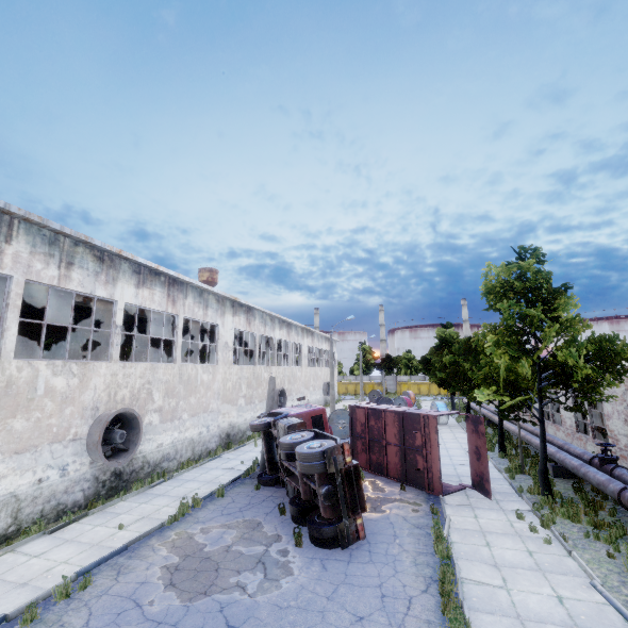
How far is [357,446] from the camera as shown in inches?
703

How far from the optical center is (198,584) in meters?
8.19

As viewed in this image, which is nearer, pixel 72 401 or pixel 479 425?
pixel 72 401

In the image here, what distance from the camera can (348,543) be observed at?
9.60 meters

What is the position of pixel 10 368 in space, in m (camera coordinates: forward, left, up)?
(10.41, 9.44, -1.71)

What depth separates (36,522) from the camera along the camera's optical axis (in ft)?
36.1

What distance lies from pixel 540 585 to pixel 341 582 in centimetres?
462

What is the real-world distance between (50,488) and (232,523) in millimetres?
6278

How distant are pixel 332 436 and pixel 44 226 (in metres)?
12.0

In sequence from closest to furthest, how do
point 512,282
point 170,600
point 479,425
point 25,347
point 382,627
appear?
1. point 382,627
2. point 170,600
3. point 479,425
4. point 512,282
5. point 25,347

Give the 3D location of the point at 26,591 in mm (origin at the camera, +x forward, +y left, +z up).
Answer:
(7860, 6640, -6391)

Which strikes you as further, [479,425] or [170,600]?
[479,425]

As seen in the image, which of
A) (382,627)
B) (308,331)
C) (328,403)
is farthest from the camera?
(328,403)

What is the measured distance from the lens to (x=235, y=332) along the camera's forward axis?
30.3 meters

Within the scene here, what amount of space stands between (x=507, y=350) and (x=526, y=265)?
11.8ft

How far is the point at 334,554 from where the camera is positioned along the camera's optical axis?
31.4ft

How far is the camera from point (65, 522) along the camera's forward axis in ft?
36.8

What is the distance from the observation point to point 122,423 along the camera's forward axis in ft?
48.3

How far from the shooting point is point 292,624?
6952 mm

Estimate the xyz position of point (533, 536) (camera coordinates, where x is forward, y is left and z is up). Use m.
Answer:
(10.56, -6.60, -6.70)

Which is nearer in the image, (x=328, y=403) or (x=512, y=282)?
(x=512, y=282)

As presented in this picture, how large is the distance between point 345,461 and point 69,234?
40.4 feet

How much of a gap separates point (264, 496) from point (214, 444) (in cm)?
827
